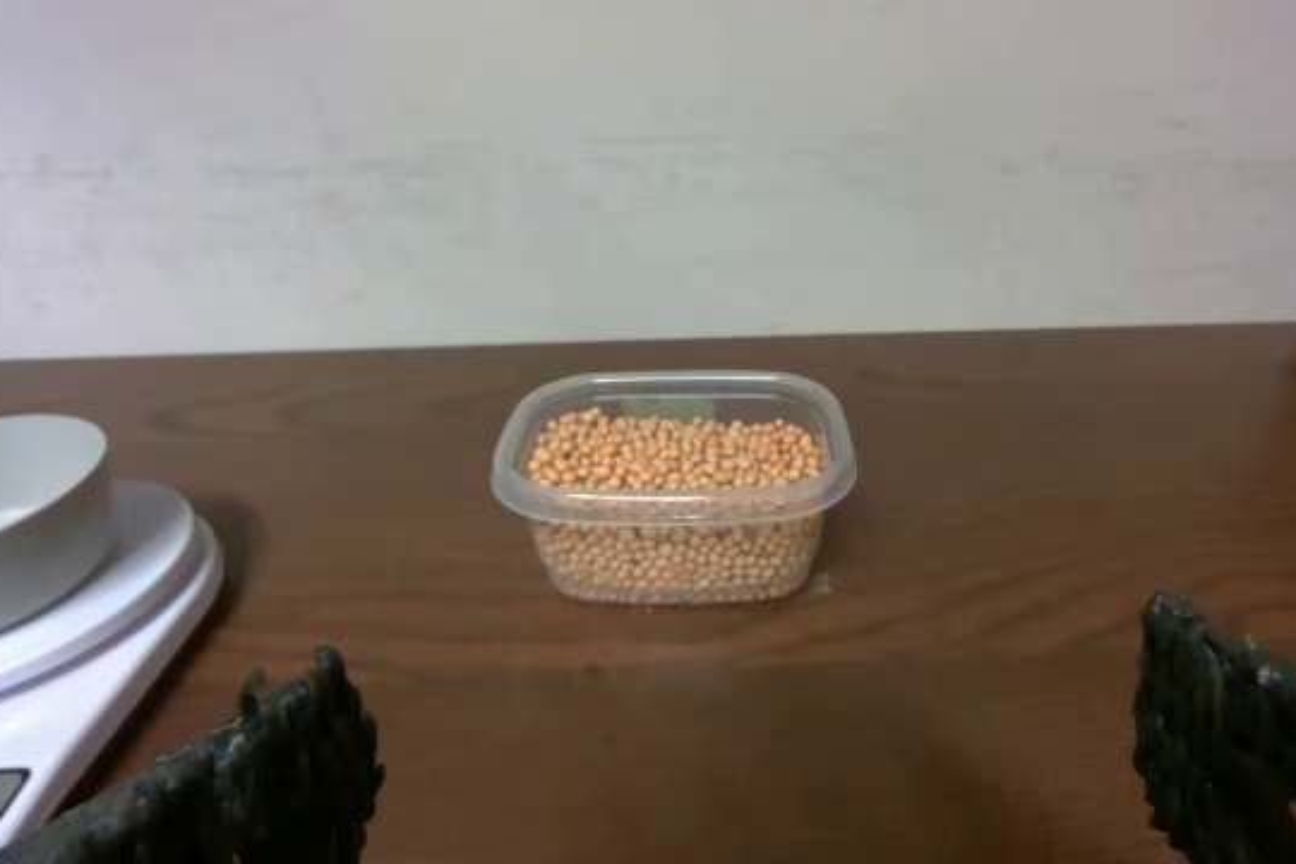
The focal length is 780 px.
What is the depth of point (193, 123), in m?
0.54
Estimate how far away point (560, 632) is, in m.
0.35
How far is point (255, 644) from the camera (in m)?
0.34
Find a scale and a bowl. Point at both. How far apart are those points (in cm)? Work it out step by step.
Scale: pixel (63, 670), depth ≈ 29.9 cm
Bowl: pixel (42, 531), depth ≈ 29.2 cm
Gap in the image plane ≈ 5.5 cm
Depth gap = 29.9 − 29.2 = 0.7 cm
Straight-line distance = √(gap in the image plane² + depth gap²) = √(5.5² + 0.7²) = 5.5 cm
